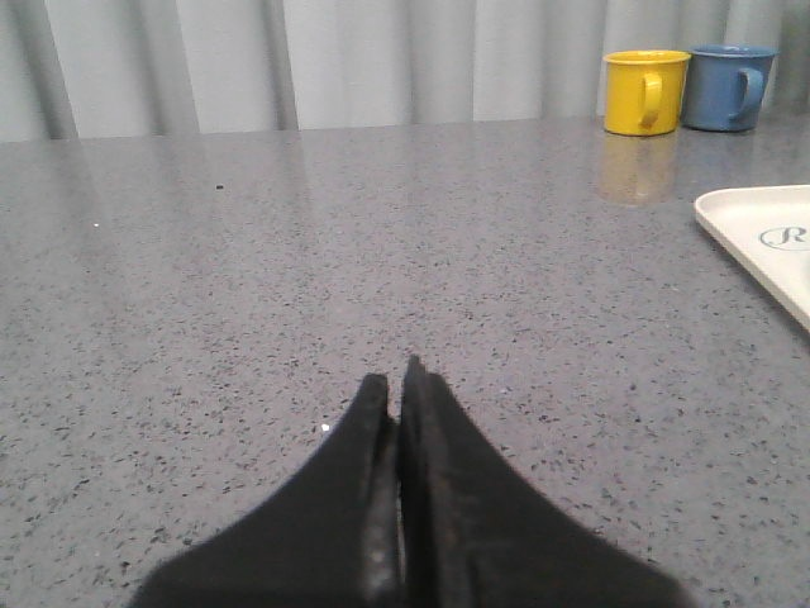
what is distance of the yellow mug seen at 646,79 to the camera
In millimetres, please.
Around 560 millimetres.
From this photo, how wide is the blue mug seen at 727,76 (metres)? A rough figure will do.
Around 0.07 metres.
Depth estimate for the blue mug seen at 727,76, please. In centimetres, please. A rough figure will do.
Around 56 centimetres.
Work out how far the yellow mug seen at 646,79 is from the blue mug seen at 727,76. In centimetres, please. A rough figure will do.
Around 7 centimetres.
